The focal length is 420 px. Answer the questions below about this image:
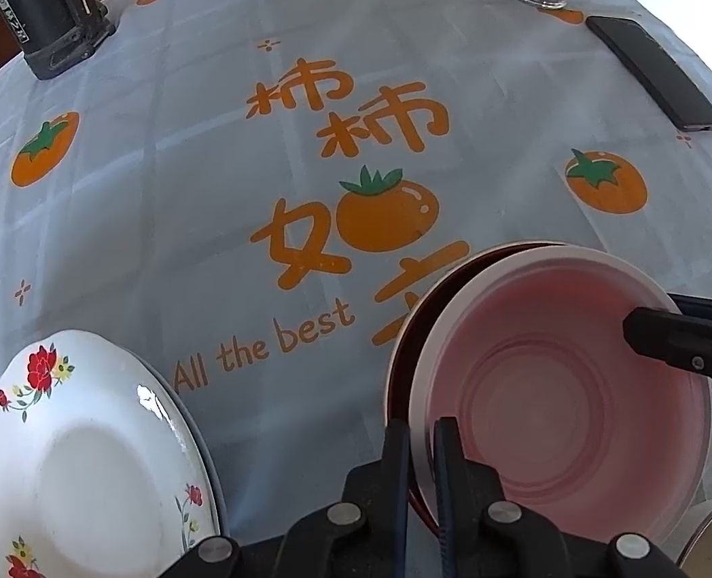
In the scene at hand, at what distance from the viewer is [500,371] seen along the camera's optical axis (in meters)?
0.163

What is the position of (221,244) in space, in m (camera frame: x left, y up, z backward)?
(0.079, 0.026, -0.235)

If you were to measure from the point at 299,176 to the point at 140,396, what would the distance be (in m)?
0.154

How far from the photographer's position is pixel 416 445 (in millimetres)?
113

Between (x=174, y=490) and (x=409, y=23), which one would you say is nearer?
(x=174, y=490)

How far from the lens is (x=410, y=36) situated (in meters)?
0.303

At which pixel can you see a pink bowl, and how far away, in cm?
[575, 391], 15.6 cm

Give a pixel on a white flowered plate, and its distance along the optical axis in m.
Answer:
(85,466), 0.175 m

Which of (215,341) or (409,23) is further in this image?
(409,23)

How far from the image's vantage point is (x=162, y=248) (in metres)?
0.239

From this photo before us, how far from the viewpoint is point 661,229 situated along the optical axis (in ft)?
0.710

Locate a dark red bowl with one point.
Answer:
(412, 345)

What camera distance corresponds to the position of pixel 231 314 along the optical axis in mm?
217

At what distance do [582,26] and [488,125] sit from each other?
210 millimetres

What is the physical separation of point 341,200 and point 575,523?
8.00 inches

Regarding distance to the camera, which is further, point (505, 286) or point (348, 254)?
point (348, 254)

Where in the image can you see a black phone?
[656,73]

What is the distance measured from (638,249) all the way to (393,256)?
0.495ft

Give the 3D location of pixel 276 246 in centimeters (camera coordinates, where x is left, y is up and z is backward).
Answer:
(4.4, 2.4, -23.0)

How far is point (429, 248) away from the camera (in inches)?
8.70

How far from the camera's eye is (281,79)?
0.950 feet
